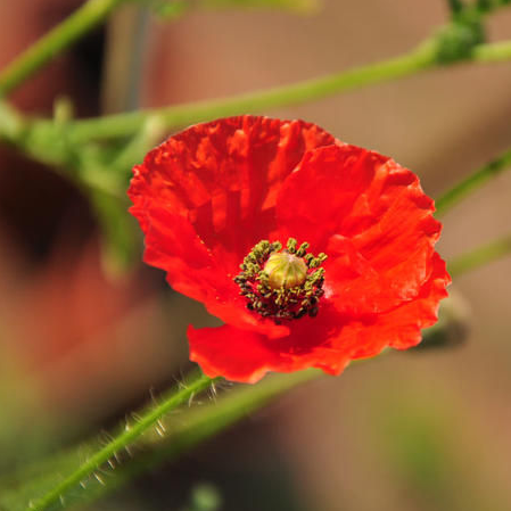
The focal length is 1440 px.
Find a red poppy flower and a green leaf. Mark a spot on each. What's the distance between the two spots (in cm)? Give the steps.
Red poppy flower: at (288, 246), depth ≈ 23.0 cm
Green leaf: at (241, 1), depth ≈ 30.6 cm
Offset in the image plane ≈ 5.4 cm
Depth offset = 30.6 - 23.0 = 7.6 cm
Total distance = √(offset in the image plane² + depth offset²) = √(5.4² + 7.6²) = 9.3 cm
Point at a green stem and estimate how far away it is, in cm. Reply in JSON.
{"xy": [480, 51], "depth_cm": 26.1}
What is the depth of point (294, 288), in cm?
22.7
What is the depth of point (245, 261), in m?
0.232
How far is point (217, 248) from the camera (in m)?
0.225
